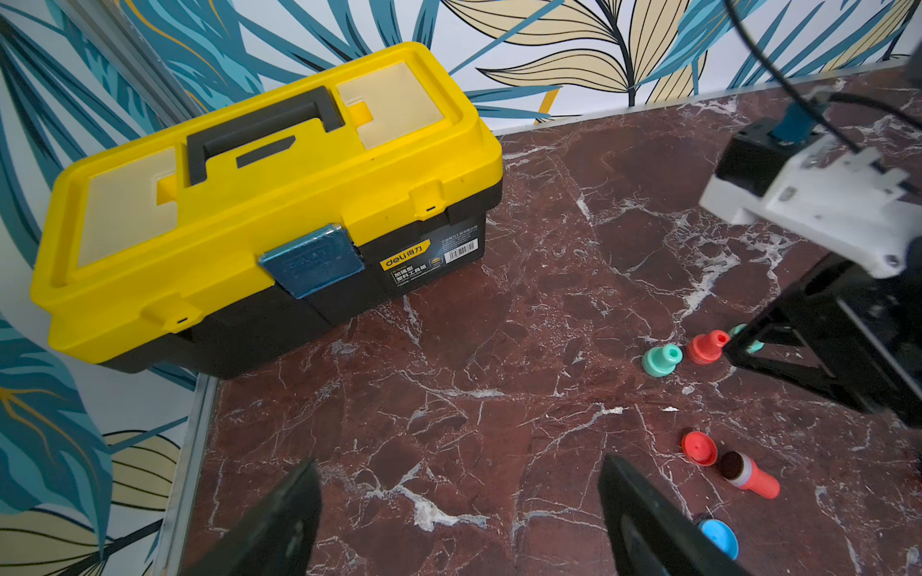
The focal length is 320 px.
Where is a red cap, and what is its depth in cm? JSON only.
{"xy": [699, 447], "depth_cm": 29.7}
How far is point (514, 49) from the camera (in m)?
0.451
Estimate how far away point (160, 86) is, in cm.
40.1
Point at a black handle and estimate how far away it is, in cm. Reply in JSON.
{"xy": [251, 126], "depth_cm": 28.0}
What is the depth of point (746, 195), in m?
0.188
